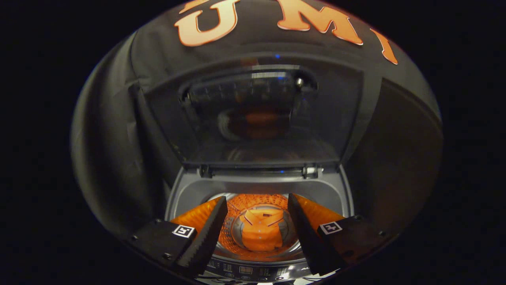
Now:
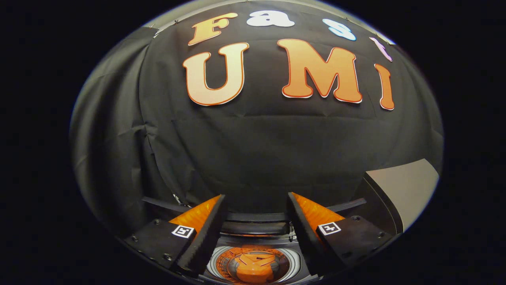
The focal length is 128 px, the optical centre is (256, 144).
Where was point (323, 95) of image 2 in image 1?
[321, 30]
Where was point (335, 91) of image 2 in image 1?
[333, 30]
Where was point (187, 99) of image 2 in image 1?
[180, 45]
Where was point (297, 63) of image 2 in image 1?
[290, 8]
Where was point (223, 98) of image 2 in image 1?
[217, 35]
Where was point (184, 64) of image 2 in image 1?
[176, 24]
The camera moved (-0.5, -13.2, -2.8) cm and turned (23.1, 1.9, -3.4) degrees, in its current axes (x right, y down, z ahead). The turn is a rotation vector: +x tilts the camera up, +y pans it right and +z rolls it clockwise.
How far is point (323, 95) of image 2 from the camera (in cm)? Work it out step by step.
Match in image 1: (321, 30)
Lens distortion: too large to triangulate
Depth by eye ≈ 41.6 cm
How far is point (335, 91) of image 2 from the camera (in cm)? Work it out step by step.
Match in image 1: (333, 30)
Lens distortion: too large to triangulate
Depth by eye ≈ 39.8 cm
